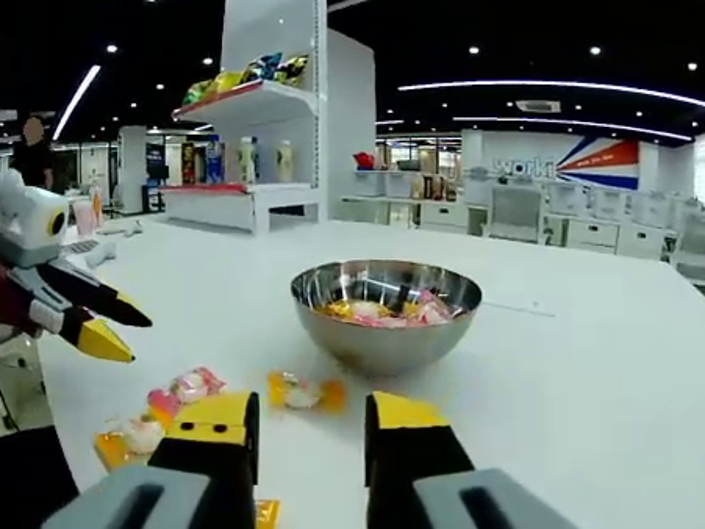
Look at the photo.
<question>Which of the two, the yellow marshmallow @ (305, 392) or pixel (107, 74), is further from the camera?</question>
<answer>Pixel (107, 74)</answer>
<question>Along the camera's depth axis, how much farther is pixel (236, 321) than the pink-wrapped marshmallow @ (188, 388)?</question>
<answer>About 18.4 centimetres</answer>
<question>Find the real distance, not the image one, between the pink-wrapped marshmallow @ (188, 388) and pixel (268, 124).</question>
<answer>About 130.0 centimetres</answer>
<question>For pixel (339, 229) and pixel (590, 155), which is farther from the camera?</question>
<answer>Pixel (590, 155)</answer>
